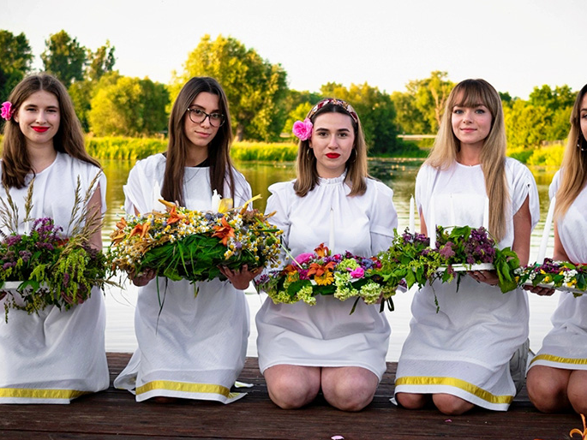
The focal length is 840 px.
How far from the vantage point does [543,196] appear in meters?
23.9

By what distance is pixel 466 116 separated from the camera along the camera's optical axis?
16.3 feet

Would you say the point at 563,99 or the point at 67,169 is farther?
the point at 563,99

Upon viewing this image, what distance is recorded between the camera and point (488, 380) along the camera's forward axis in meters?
4.74

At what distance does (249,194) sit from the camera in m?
5.36

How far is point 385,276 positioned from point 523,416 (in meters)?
1.15

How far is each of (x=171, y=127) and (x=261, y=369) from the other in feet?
5.21

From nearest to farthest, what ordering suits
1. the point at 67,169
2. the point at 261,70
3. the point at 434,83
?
the point at 67,169 < the point at 434,83 < the point at 261,70

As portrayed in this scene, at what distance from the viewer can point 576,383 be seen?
459 centimetres

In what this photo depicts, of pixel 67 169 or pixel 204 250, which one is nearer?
pixel 204 250

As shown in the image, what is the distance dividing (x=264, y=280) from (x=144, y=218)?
30.3 inches

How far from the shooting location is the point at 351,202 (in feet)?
17.0

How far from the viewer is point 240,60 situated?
49709 millimetres

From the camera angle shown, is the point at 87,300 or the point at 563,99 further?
the point at 563,99

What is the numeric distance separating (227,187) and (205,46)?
47.5 meters

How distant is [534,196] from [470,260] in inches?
36.6

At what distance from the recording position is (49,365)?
498 cm

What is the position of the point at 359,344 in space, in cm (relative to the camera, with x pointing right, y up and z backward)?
(38, -73, -490)

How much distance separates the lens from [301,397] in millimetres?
4735

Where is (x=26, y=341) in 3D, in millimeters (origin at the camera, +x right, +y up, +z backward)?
(-1587, -720, -5045)

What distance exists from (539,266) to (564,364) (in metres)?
0.69

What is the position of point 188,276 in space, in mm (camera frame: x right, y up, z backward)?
(-547, -294, -4428)

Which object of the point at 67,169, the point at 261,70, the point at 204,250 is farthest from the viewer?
the point at 261,70
